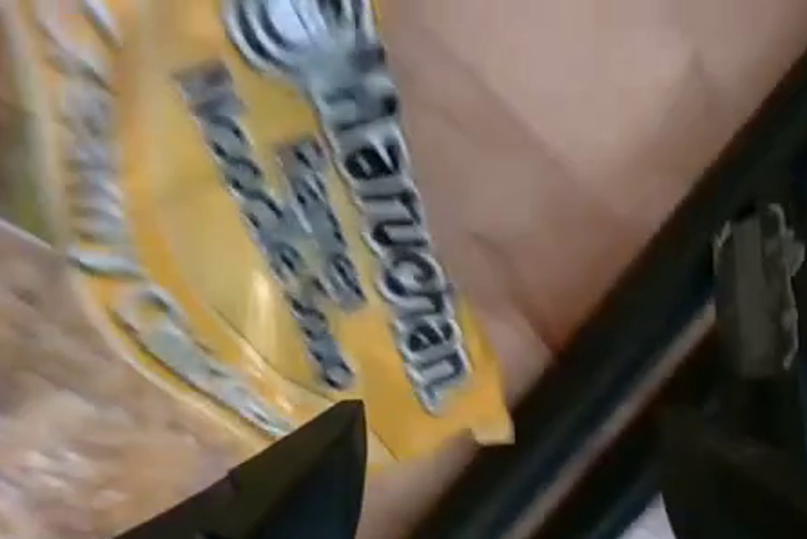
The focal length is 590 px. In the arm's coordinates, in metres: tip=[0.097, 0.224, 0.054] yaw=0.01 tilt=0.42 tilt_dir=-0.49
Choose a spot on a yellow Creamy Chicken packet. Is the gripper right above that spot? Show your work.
Yellow Creamy Chicken packet: pixel (231, 209)
Where the gripper would land: (459, 330)
Gap right in the image: about -0.044 m
Gap up in the image: about 0.035 m
Image right, in the arm's axes = (cos(yaw), sin(yaw)) = (cos(0.01), sin(0.01)) = (1.000, 0.010)
Image up, in the arm's axes = (-sin(yaw), cos(yaw)) = (-0.010, 1.000)
Move = gap right * image right + gap up * image up = -0.044 * (1.000, 0.010) + 0.035 * (-0.010, 1.000) = (-0.044, 0.035) m
Target = tip + move = (0.097, 0.224) + (-0.044, 0.035) = (0.053, 0.259) m
Length of the move = sqrt((-0.044)^2 + 0.035^2) = 0.056 m
Lined up (within 0.02 m)? 0.056 >= 0.02, so no
